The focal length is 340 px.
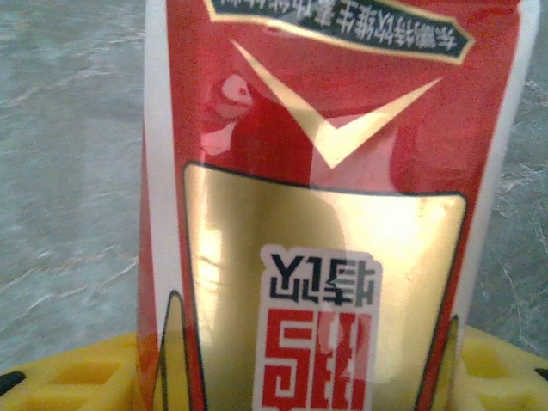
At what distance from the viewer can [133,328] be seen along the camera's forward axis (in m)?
0.12

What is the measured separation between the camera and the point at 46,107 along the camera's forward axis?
11.6cm

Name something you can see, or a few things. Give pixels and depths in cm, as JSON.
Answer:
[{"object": "plastic bottle", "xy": [325, 171], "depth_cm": 5.5}]

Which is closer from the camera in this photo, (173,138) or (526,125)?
(173,138)

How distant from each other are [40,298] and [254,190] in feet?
0.36

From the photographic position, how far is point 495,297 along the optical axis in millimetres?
131

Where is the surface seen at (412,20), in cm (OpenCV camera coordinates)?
(2.3, -3.1, 5.6)

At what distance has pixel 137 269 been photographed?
0.12 metres

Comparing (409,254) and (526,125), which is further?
(526,125)

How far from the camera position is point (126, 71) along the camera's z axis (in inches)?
4.59

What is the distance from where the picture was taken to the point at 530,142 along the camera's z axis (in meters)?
0.13

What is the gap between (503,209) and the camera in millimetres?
129

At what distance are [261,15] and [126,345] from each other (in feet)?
0.24

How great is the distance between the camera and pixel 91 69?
0.380ft

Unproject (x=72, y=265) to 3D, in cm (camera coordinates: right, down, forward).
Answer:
(-7.2, 2.1, 11.9)

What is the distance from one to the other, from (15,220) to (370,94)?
0.13 m

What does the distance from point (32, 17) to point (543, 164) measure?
192mm
